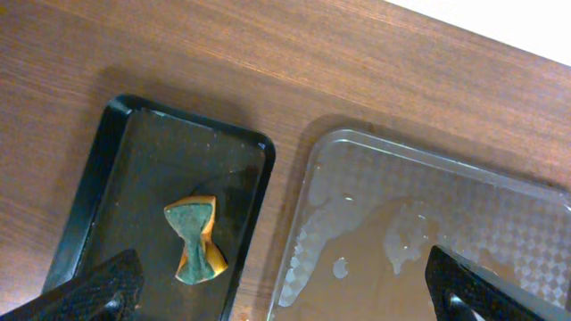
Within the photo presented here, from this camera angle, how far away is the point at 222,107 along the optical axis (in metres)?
0.357

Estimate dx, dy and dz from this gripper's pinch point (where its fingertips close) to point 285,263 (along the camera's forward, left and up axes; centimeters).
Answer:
(26.0, -0.1, -9.2)

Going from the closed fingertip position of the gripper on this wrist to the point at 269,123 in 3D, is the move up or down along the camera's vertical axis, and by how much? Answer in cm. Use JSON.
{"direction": "up", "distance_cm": 8.1}

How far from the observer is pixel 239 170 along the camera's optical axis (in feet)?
1.160

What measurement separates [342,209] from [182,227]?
0.191 m

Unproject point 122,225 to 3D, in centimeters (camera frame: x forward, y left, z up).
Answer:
(33.4, 19.0, -7.4)

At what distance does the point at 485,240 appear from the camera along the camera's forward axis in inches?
15.26

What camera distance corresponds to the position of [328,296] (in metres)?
0.359

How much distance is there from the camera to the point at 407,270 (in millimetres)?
373

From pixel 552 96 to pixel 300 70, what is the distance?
0.371 m

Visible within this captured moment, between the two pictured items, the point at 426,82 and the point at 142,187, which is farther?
the point at 426,82

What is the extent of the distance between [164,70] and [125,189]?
149 millimetres

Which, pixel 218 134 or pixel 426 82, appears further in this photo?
pixel 426 82

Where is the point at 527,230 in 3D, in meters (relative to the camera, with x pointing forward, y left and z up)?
(0.396, -0.334, -0.096)

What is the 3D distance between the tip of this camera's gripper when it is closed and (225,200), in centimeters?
26.5

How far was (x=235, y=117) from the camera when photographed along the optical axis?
14.11 inches

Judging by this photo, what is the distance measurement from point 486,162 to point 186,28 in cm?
43.5

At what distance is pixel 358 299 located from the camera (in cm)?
36.3

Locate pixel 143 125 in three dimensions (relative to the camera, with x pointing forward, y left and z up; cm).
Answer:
(34.3, 17.0, 4.3)

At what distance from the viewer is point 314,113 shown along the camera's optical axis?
37.0 centimetres

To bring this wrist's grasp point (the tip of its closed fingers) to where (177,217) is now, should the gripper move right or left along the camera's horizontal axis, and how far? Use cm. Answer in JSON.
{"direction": "left", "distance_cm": 11.7}

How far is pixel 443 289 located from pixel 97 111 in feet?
1.258

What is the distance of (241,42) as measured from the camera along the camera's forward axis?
0.365 m

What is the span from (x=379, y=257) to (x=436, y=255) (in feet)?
0.992

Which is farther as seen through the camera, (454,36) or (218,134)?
(454,36)
